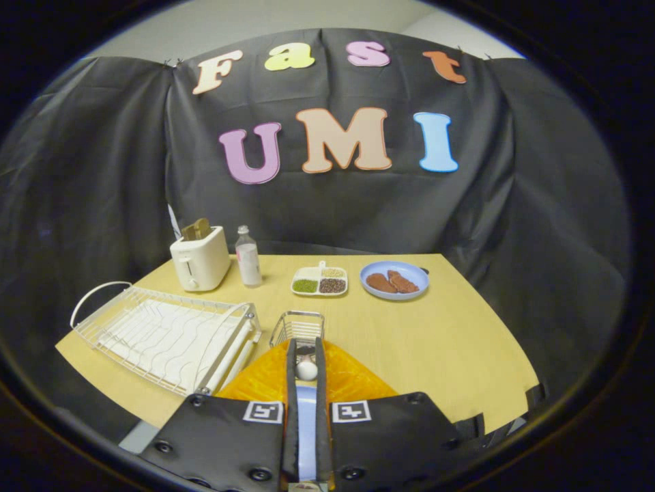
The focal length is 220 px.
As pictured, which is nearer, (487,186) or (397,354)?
(397,354)

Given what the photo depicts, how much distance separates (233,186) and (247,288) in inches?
23.28

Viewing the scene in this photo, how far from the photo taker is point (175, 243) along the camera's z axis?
1.851ft

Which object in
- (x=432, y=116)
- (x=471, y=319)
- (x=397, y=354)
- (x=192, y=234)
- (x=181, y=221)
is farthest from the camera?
(x=181, y=221)

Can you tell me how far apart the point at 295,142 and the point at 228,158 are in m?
0.331

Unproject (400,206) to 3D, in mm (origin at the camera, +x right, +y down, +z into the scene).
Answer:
(298, -187, 867)

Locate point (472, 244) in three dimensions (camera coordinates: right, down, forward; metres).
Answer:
(0.655, -0.016, 0.853)

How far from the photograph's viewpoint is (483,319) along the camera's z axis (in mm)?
425

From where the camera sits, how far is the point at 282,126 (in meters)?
0.813

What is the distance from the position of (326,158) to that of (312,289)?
0.598 metres

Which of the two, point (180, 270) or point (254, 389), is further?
point (180, 270)

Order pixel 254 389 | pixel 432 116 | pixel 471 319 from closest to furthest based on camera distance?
pixel 254 389, pixel 471 319, pixel 432 116

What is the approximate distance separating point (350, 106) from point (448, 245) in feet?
2.602

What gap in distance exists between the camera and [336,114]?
77.3 cm

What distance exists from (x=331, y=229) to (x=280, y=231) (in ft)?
0.751

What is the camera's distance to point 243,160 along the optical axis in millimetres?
885

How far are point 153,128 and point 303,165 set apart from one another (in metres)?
0.920

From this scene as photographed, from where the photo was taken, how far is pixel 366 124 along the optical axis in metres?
0.775

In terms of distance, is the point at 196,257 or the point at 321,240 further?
the point at 321,240

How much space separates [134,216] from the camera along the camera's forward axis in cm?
78.0

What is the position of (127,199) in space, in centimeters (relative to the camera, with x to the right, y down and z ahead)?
(-94.5, -27.3, 72.6)

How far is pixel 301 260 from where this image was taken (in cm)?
79.2

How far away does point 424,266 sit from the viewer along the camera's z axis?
0.708m
